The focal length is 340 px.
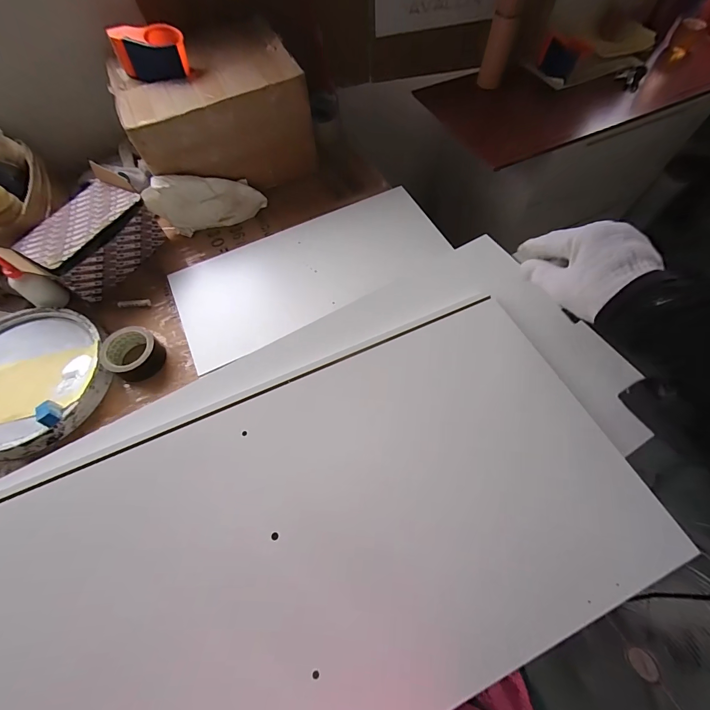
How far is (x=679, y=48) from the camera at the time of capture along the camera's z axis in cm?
98.2

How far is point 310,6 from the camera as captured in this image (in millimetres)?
752

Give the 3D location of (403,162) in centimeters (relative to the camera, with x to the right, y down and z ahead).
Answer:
(16.4, -64.9, 113.3)

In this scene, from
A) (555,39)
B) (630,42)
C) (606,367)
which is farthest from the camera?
(630,42)

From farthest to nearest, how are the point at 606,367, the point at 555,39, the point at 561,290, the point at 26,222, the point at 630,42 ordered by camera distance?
1. the point at 630,42
2. the point at 555,39
3. the point at 26,222
4. the point at 606,367
5. the point at 561,290

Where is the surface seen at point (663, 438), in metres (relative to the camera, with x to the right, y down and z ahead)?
(0.253, 0.069, 0.276)

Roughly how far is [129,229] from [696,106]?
1468 millimetres

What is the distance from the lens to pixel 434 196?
1200 millimetres

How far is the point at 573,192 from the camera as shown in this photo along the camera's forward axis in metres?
0.99

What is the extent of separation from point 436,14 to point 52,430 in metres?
1.24

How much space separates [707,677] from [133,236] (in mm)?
1594

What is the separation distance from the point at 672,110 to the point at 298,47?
3.247 feet

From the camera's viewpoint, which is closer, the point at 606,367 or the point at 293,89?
the point at 606,367

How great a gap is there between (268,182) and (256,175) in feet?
0.10

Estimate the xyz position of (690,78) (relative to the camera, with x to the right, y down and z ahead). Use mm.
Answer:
(1055, -871, 1057)

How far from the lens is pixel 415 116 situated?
1043 mm

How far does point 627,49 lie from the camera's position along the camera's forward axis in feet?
3.31

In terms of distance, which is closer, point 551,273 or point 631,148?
point 551,273

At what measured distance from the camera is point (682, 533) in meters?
0.27

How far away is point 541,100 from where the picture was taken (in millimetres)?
929

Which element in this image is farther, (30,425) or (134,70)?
(134,70)

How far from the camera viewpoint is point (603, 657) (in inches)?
38.70

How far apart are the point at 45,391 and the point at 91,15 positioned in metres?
1.02
